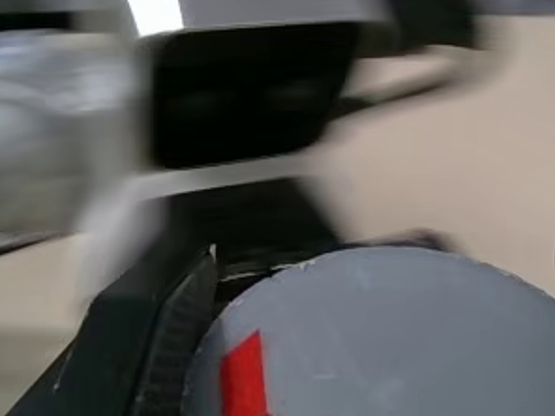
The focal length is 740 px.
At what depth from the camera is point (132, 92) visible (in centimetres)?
13.9

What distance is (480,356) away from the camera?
75 millimetres

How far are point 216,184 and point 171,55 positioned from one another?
5.0 cm

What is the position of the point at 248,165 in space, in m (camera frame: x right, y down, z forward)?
(-0.006, -0.010, 0.173)

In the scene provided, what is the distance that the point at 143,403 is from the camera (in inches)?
2.61

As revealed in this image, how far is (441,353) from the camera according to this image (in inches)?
2.99

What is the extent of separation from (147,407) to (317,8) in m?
0.08

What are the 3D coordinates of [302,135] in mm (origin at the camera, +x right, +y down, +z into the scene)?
(6, -16, 169)

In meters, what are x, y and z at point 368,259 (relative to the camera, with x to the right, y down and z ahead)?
(0.011, 0.006, 0.088)

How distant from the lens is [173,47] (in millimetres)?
121

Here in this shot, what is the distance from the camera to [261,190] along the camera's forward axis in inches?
6.57

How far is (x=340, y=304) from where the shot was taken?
82mm

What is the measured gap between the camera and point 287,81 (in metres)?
0.14

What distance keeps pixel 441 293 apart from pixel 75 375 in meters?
0.04

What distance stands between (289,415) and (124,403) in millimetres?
16

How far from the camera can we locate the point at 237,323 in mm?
83
